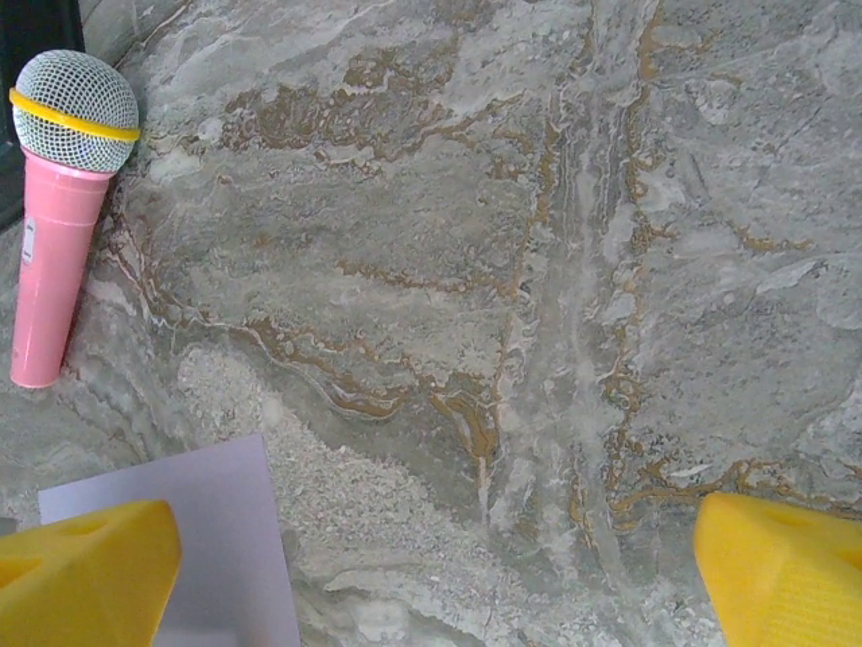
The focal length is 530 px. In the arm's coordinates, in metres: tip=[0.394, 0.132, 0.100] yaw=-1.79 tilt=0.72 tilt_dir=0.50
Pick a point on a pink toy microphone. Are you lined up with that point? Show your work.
Pink toy microphone: pixel (73, 101)
Spot straight below the gripper: (568, 454)
Offset right in the image ≈ -0.202 m
Offset up in the image ≈ 0.149 m
Image right, in the arm's axes = (cos(yaw), sin(yaw)) = (cos(-1.79), sin(-1.79)) = (-0.217, -0.976)
Image up, in the arm's axes = (-sin(yaw), cos(yaw)) = (0.976, -0.217)
Move = offset right × image right + offset up × image up = -0.202 × (-0.217, -0.976) + 0.149 × (0.976, -0.217) = (0.189, 0.165) m
Goal = tip + move = (0.394, 0.132) + (0.189, 0.165) = (0.583, 0.297) m
Length of the move = √(0.189² + 0.165²) = 0.251 m
Lined up (within 0.02 m)? 0.251 ≥ 0.02, so no
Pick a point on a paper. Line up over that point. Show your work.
Paper: pixel (232, 592)
Spot straight below the gripper: (568, 454)
Offset right in the image ≈ -0.154 m
Offset up in the image ≈ -0.072 m
Image right, in the arm's axes = (cos(yaw), sin(yaw)) = (cos(-1.79), sin(-1.79)) = (-0.217, -0.976)
Image up, in the arm's axes = (-sin(yaw), cos(yaw)) = (0.976, -0.217)
Move = offset right × image right + offset up × image up = -0.154 × (-0.217, -0.976) + (-0.072) × (0.976, -0.217) = (-0.037, 0.166) m
Goal = tip + move = (0.394, 0.132) + (-0.037, 0.166) = (0.357, 0.298) m
Length of the move = √((-0.037)² + 0.166²) = 0.170 m
Already lined up (within 0.02 m)? 0.170 ≥ 0.02, so no
